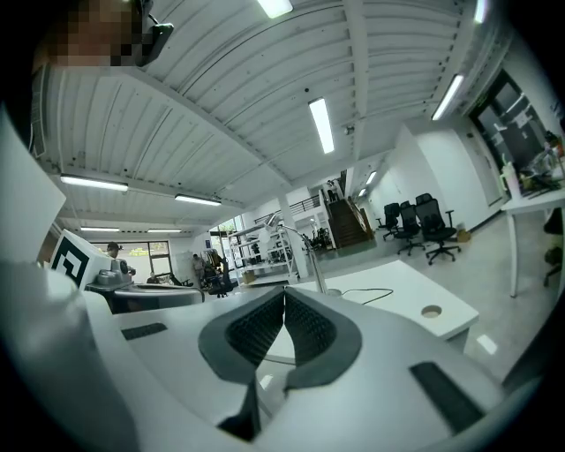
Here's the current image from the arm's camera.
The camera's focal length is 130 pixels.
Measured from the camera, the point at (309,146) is 2603 mm away.
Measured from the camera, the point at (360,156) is 3211 mm away.
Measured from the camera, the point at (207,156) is 2111 mm away.
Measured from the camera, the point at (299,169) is 3492 mm away.
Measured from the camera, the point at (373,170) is 4054 mm away.
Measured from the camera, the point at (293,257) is 3883 mm away.
